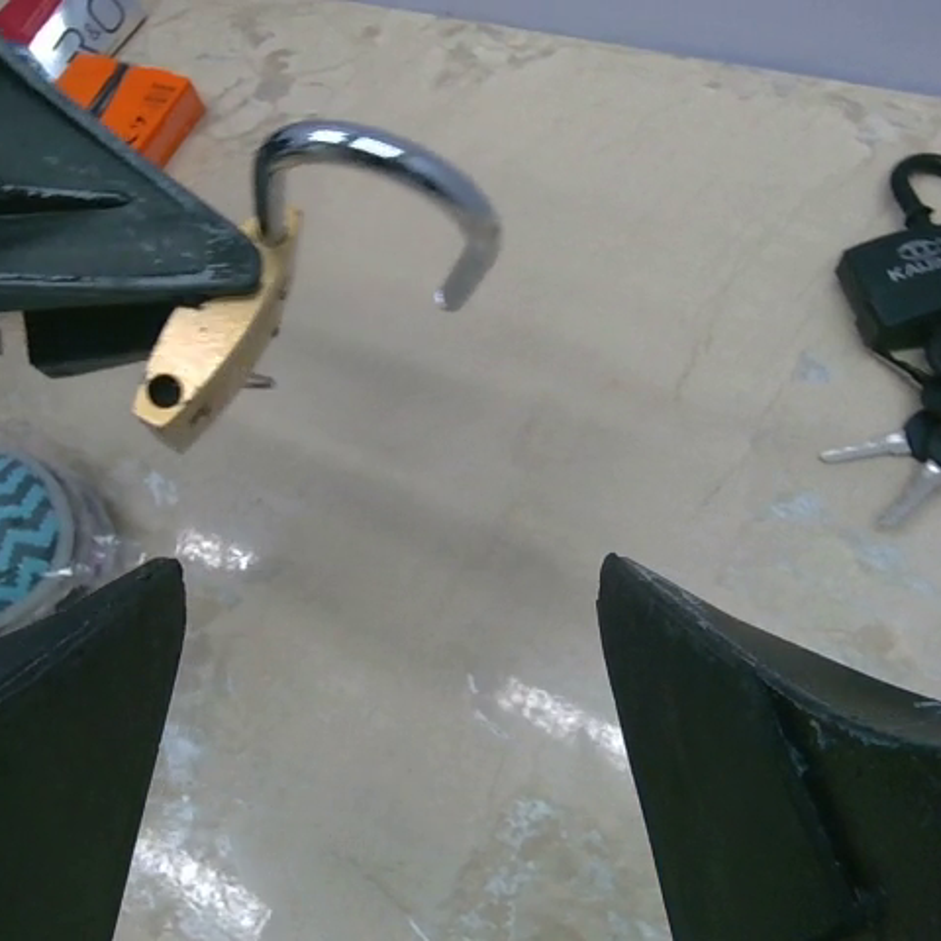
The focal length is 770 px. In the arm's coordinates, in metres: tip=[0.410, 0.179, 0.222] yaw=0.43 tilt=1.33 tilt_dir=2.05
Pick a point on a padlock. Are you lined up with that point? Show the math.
Padlock: at (208, 347)
Going straight down, the gripper lands at: (491, 729)
Gap right in the picture ~ -0.045 m
Gap up in the picture ~ 0.061 m
Picture right, in the arm's axes = (cos(yaw), sin(yaw)) = (cos(0.43), sin(0.43)) = (0.909, 0.417)
Picture up, in the arm's axes = (-sin(yaw), cos(yaw)) = (-0.417, 0.909)
Move = gap right * picture right + gap up * picture up = -0.045 * (0.909, 0.417) + 0.061 * (-0.417, 0.909) = (-0.066, 0.037) m
Goal = tip + move = (0.410, 0.179) + (-0.066, 0.037) = (0.344, 0.216) m
Distance to move = sqrt((-0.066)**2 + 0.037**2) = 0.076 m
Lined up (within 0.02 m)? 0.076 >= 0.02, so no
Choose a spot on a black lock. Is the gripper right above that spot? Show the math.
Black lock: at (918, 279)
Going straight down, the gripper lands at: (491, 729)
Gap right in the picture ~ 0.202 m
Gap up in the picture ~ 0.178 m
Picture right, in the arm's axes = (cos(yaw), sin(yaw)) = (cos(0.43), sin(0.43)) = (0.909, 0.417)
Picture up, in the arm's axes = (-sin(yaw), cos(yaw)) = (-0.417, 0.909)
Move = gap right * picture right + gap up * picture up = 0.202 * (0.909, 0.417) + 0.178 * (-0.417, 0.909) = (0.109, 0.246) m
Goal = tip + move = (0.410, 0.179) + (0.109, 0.246) = (0.519, 0.425) m
Distance to move = sqrt(0.109**2 + 0.246**2) = 0.269 m
Lined up (within 0.02 m)? 0.269 >= 0.02, so no
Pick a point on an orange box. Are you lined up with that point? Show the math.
Orange box: at (151, 106)
Going straight down, the gripper lands at: (491, 729)
Gap right in the picture ~ -0.189 m
Gap up in the picture ~ 0.378 m
Picture right, in the arm's axes = (cos(yaw), sin(yaw)) = (cos(0.43), sin(0.43)) = (0.909, 0.417)
Picture up, in the arm's axes = (-sin(yaw), cos(yaw)) = (-0.417, 0.909)
Move = gap right * picture right + gap up * picture up = -0.189 * (0.909, 0.417) + 0.378 * (-0.417, 0.909) = (-0.329, 0.265) m
Goal = tip + move = (0.410, 0.179) + (-0.329, 0.265) = (0.081, 0.444) m
Distance to move = sqrt((-0.329)**2 + 0.265**2) = 0.422 m
Lined up (within 0.02 m)? 0.422 >= 0.02, so no
